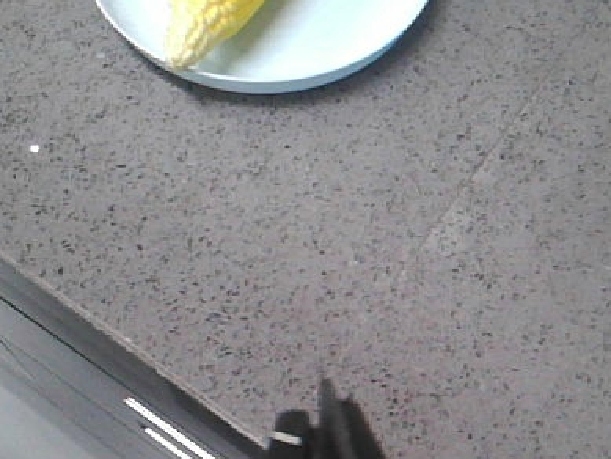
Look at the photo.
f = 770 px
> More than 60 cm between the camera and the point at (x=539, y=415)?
no
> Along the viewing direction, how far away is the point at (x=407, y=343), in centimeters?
I'd say 32.3 cm.
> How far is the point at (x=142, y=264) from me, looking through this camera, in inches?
The camera is 13.4 in from the point at (x=142, y=264).
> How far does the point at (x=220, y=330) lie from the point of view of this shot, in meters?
Estimated at 0.324 m.
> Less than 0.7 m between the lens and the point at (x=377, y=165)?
yes
